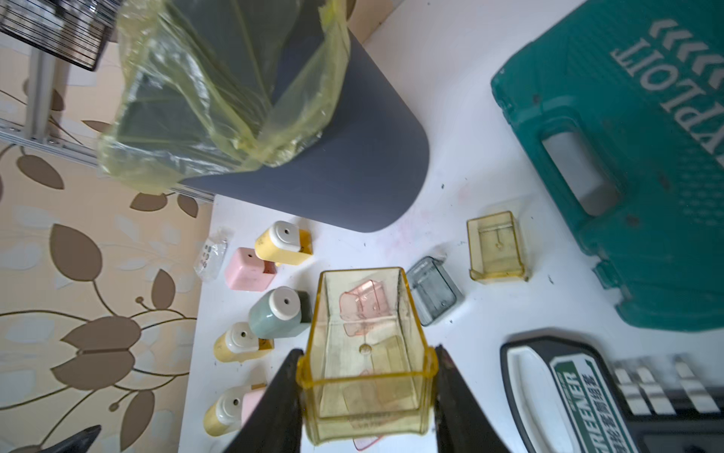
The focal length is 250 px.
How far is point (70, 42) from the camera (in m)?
0.352
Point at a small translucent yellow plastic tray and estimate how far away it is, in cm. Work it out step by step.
Position in the image: (375, 393)
Opposite edges: (299, 360), (430, 347)
Size in pixels = √((430 − 299)² + (360 − 347)²) = 132 px
Real size ≈ 4.8 cm
Distance = focal length × real size ÷ size in pixels = 250 × 4.8 ÷ 132 = 9.1 cm
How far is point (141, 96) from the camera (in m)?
0.146
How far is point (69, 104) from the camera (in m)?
0.596
